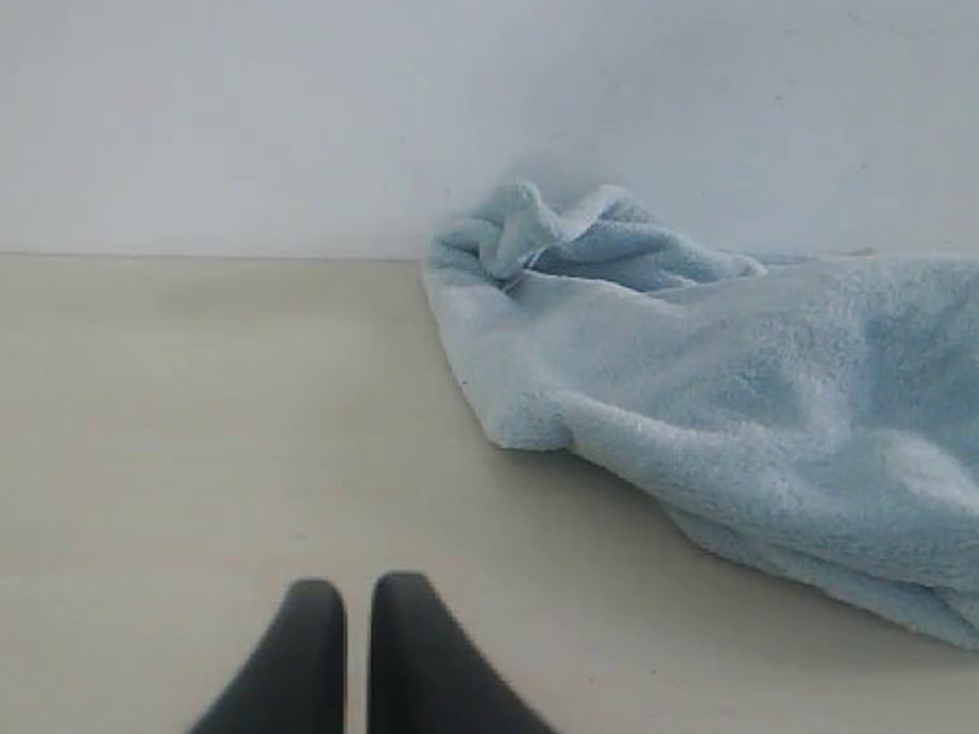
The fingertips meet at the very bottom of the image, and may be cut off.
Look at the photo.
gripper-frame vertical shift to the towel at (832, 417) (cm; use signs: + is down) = 8.1
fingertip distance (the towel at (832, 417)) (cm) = 37.9
